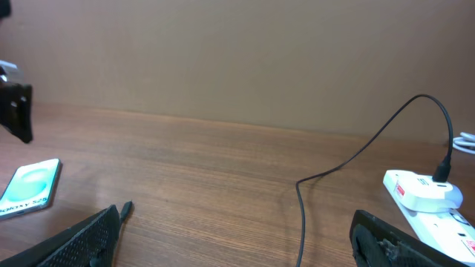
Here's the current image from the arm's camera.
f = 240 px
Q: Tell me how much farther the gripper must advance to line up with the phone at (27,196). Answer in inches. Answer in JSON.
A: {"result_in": 8.8}
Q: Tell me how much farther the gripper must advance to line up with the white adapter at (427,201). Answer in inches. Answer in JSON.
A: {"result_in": 6.7}
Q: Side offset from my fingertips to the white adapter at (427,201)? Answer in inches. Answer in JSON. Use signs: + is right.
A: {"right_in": 9.7}
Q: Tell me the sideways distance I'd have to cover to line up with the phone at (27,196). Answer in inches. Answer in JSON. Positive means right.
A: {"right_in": -12.9}
